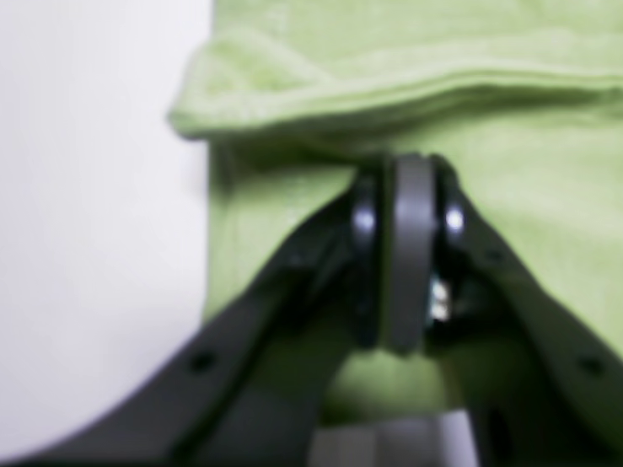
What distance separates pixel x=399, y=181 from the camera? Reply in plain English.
The camera sees pixel x=399, y=181 at a depth of 9.5 cm.
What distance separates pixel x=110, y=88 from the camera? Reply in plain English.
The camera sees pixel x=110, y=88 at a depth of 13.3 cm.
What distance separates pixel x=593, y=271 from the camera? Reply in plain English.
The camera sees pixel x=593, y=271 at a depth of 11.4 cm.
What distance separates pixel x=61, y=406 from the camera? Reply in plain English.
The camera sees pixel x=61, y=406 at a depth of 14.9 cm.
